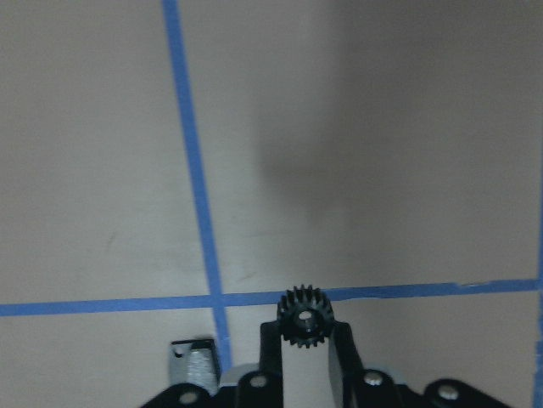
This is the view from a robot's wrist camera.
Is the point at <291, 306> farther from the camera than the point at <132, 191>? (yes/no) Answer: no
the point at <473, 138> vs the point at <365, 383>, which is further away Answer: the point at <473, 138>
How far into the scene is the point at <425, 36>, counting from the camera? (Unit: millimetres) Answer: 240 mm
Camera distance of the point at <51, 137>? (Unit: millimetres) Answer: 255 mm
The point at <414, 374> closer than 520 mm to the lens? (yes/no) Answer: yes
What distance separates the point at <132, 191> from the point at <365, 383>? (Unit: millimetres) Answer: 204 mm
